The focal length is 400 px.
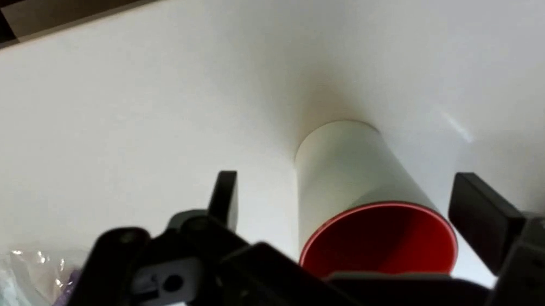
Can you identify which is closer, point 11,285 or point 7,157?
point 7,157

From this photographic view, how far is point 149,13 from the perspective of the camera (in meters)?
0.247

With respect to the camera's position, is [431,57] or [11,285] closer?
[431,57]

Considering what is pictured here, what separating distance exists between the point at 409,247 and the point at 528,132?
0.149m

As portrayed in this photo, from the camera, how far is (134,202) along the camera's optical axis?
0.325m

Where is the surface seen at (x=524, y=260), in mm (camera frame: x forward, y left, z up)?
(94, -59, -25)

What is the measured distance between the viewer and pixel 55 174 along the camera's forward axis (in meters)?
0.307

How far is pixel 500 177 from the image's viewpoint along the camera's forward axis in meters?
0.325

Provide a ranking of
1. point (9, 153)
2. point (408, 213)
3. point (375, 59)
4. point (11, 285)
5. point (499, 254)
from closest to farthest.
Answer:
1. point (499, 254)
2. point (408, 213)
3. point (375, 59)
4. point (9, 153)
5. point (11, 285)

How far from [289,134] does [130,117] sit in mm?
116

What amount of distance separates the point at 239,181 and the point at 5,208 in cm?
19.2

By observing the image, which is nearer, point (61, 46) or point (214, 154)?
point (61, 46)

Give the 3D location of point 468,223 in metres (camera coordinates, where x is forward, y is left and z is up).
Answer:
(0.150, -0.073, -0.026)

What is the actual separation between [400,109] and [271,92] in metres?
0.095

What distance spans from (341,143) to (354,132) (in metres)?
0.019

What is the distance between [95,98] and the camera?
10.85 inches

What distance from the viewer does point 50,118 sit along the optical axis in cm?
28.2

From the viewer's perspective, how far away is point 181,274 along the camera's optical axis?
0.378 feet

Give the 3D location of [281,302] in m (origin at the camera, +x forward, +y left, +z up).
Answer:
(0.081, -0.002, -0.030)

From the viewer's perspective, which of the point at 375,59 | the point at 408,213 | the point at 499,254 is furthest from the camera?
the point at 375,59

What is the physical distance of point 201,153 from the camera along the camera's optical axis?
0.303 m

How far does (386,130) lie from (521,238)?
195mm

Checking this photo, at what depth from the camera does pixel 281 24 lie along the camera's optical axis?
25.4 cm
